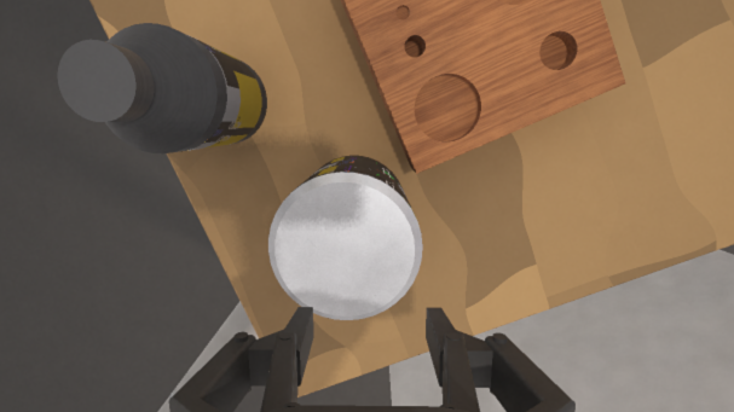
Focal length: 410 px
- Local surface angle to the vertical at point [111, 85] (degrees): 90 deg
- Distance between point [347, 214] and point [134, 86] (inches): 4 inches
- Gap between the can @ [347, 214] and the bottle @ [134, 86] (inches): 2 inches
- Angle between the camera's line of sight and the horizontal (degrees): 78 deg
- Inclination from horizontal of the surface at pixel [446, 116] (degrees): 0 deg
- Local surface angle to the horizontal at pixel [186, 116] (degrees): 58 deg
